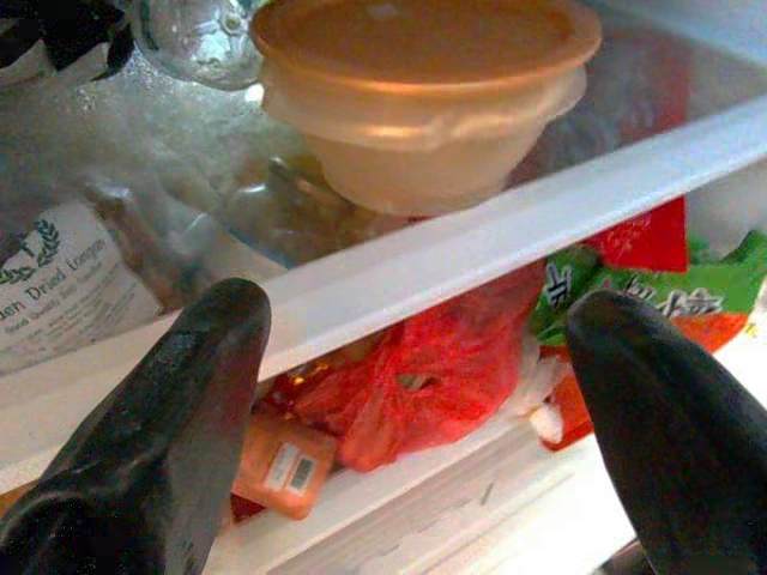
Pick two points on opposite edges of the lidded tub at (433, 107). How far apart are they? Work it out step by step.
Physical size ≈ 10.6 cm
Opposite edges: (265, 107), (569, 107)
Size in pixels = 569 - 265 = 304 px
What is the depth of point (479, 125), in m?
0.15
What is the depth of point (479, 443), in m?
0.35
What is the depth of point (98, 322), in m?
0.22
